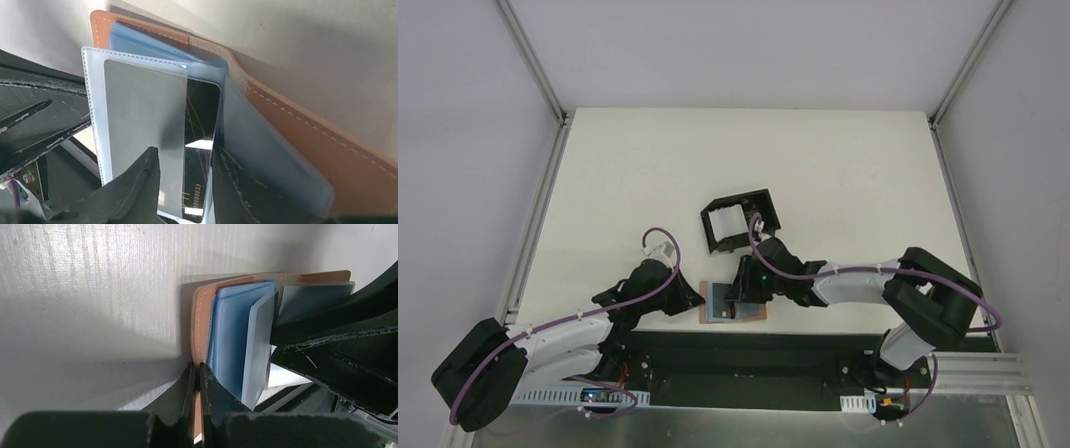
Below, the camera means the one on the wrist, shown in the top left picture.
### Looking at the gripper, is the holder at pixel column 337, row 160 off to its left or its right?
right

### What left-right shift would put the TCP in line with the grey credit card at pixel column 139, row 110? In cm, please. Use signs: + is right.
-2.3

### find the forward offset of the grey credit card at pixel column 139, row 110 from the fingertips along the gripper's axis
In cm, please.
1.8

